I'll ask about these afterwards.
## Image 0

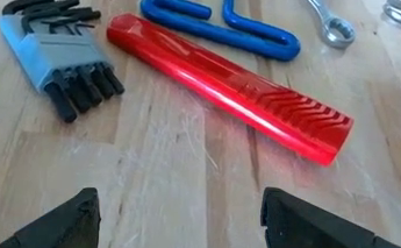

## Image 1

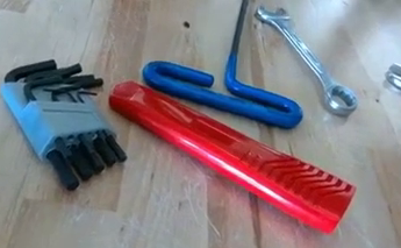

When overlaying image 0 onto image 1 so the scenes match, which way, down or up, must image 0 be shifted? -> down
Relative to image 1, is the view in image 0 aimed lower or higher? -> lower
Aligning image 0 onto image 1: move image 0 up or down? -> down
